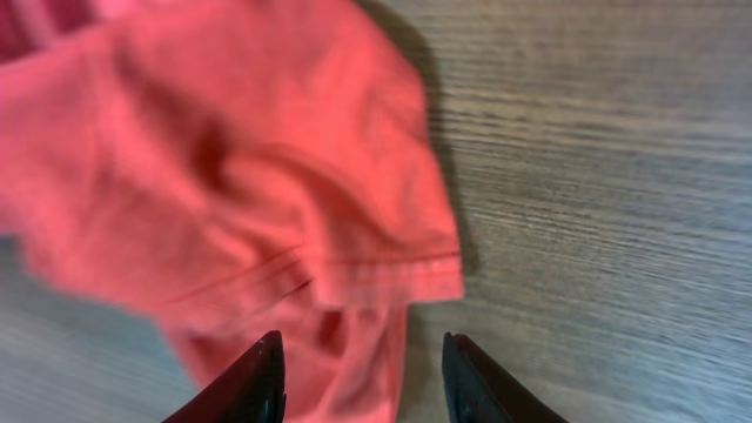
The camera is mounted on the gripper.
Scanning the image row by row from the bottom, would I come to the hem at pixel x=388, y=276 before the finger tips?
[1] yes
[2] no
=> [2] no
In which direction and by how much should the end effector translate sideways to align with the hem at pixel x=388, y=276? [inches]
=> 0.2 inches to the right
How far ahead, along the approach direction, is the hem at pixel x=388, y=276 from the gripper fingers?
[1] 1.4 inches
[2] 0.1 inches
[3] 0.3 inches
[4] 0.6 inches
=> [1] 1.4 inches
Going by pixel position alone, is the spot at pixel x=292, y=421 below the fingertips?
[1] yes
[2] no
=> [1] yes
